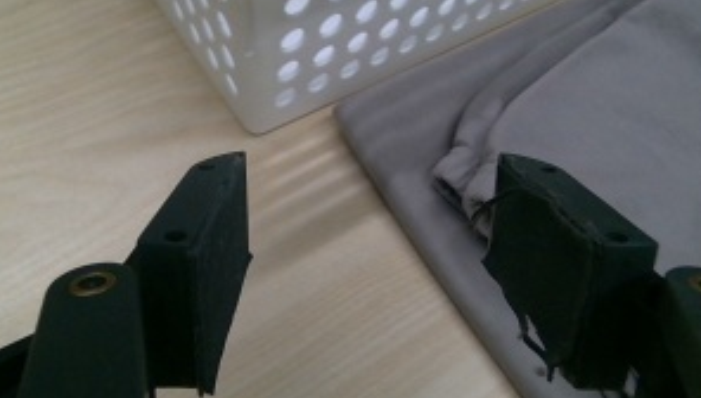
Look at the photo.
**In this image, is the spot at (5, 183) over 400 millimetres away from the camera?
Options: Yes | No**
No

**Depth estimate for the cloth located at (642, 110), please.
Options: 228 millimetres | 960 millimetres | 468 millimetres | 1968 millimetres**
228 millimetres

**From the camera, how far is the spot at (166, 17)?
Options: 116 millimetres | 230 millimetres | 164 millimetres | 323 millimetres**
230 millimetres

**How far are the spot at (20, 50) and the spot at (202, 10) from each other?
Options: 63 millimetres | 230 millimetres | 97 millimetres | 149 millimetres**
97 millimetres

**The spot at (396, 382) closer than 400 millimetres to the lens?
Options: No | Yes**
Yes

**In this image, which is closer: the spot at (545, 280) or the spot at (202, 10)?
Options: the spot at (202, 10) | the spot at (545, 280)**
the spot at (545, 280)

